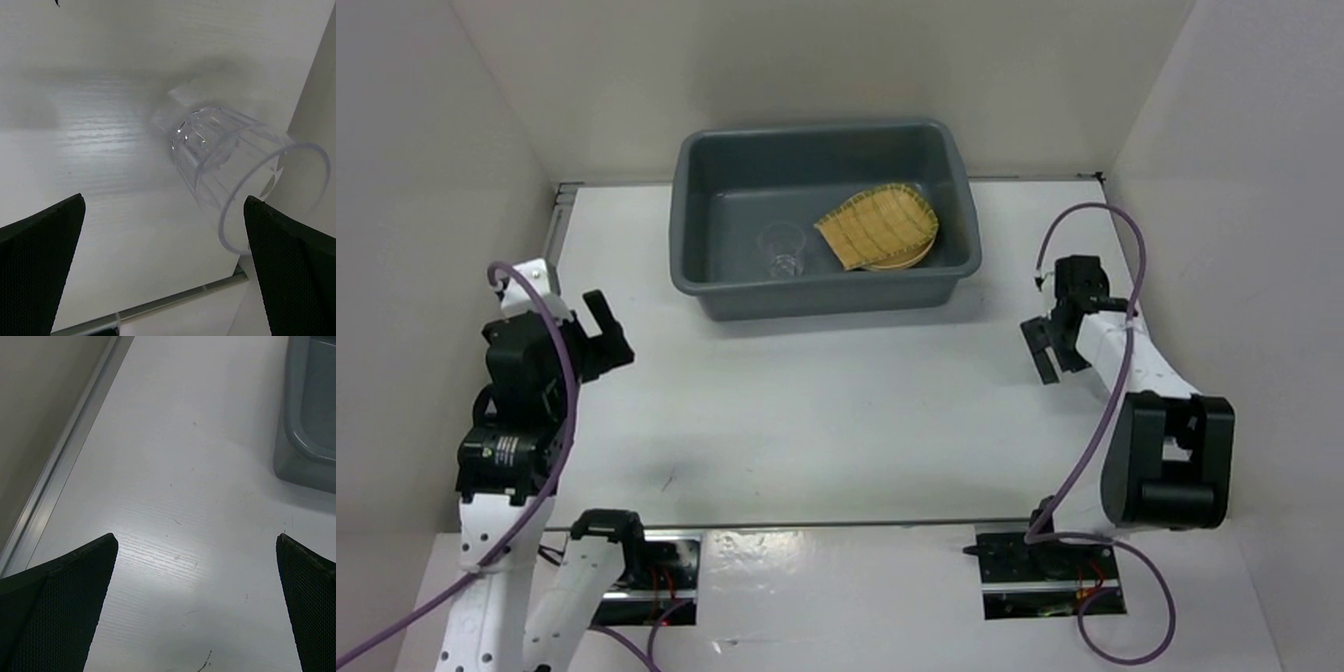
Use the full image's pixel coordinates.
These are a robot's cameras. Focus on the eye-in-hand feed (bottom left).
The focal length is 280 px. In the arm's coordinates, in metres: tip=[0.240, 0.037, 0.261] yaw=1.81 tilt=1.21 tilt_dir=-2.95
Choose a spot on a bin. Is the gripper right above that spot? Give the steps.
Bin: at (311, 458)
Where the gripper would land: (179, 574)
Gap right in the image ≈ 0.133 m
Gap up in the image ≈ 0.113 m
Image right, in the arm's axes = (cos(yaw), sin(yaw)) = (cos(1.81), sin(1.81)) = (-0.237, 0.972)
Image up, in the arm's axes = (-sin(yaw), cos(yaw)) = (-0.972, -0.237)
Move = gap right × image right + gap up × image up = 0.133 × (-0.237, 0.972) + 0.113 × (-0.972, -0.237) = (-0.141, 0.102) m
New position = tip + move = (0.240, 0.037) + (-0.141, 0.102) = (0.099, 0.139) m
Length of the move = √((-0.141)² + 0.102²) = 0.174 m
Lined up (within 0.02 m)? 0.174 ≥ 0.02, so no
